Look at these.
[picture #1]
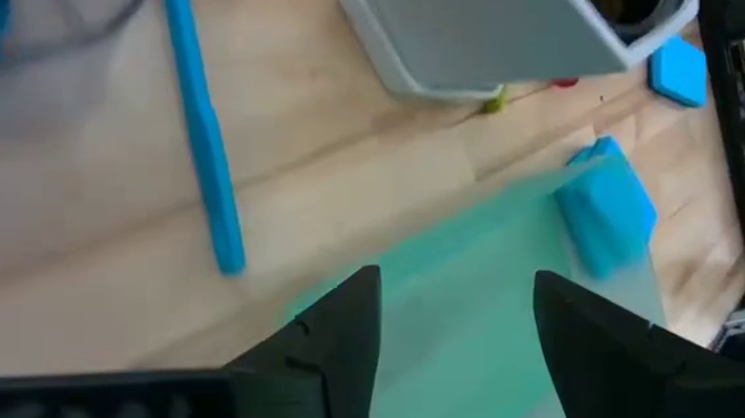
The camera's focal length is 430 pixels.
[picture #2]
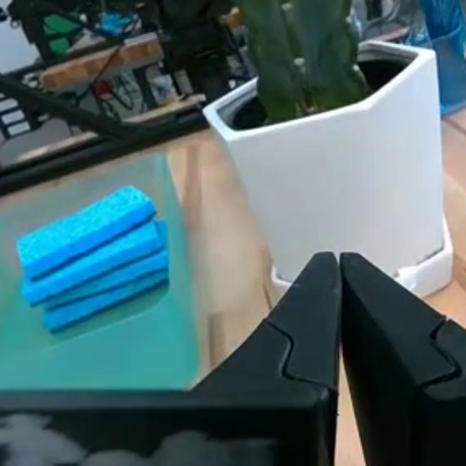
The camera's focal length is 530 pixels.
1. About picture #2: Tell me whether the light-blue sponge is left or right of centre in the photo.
left
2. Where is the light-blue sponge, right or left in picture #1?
right
